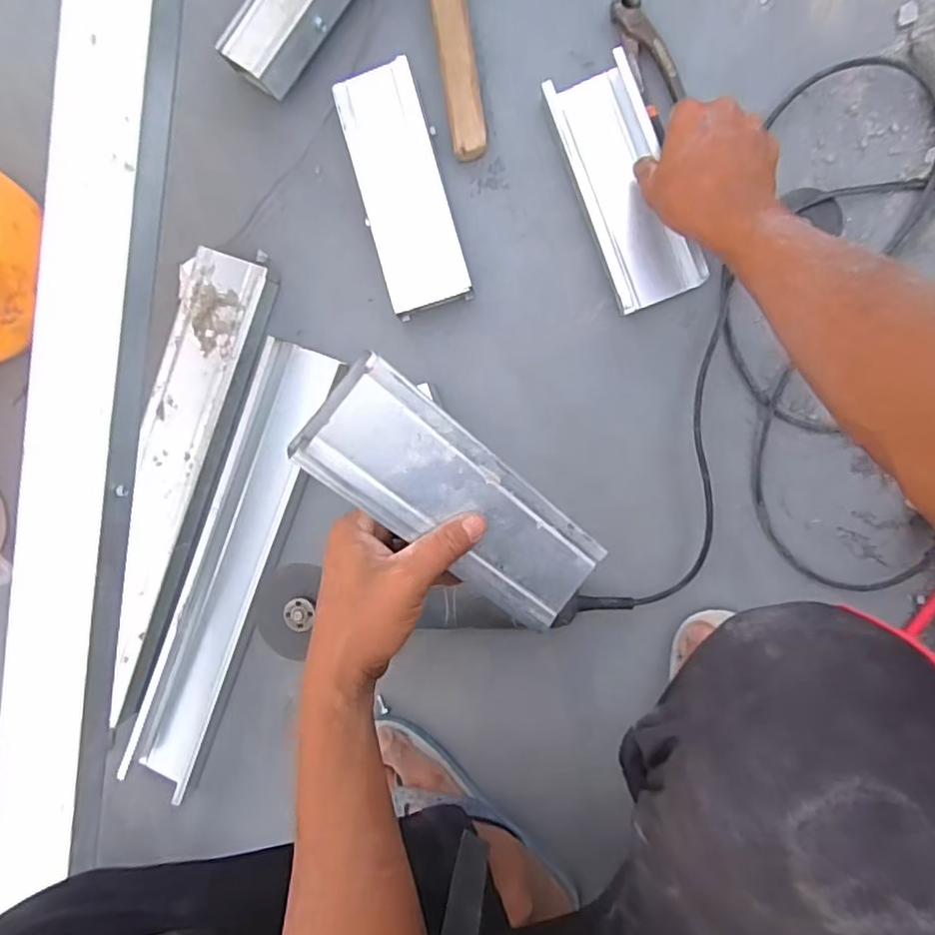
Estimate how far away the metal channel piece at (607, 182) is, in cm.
53.9
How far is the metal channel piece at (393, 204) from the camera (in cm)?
57.1
